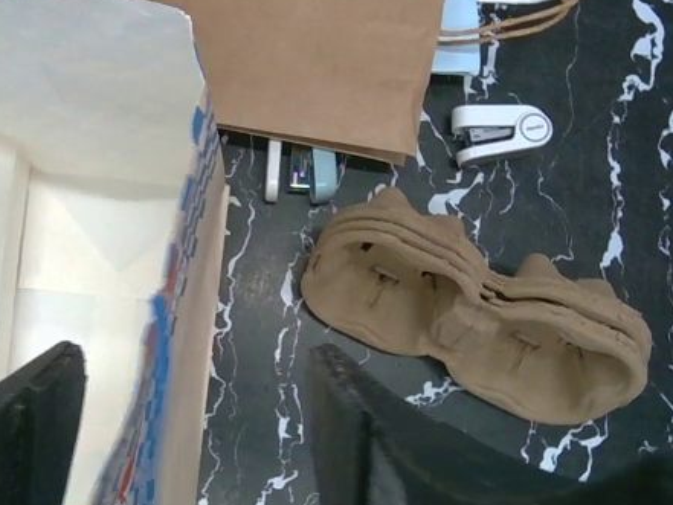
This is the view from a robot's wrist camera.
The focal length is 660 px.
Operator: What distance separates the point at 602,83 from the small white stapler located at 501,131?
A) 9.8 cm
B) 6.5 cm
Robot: A) 9.8 cm
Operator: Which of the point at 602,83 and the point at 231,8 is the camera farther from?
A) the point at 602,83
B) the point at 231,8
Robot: A) the point at 602,83
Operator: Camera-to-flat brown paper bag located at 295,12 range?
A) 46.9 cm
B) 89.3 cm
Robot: A) 46.9 cm
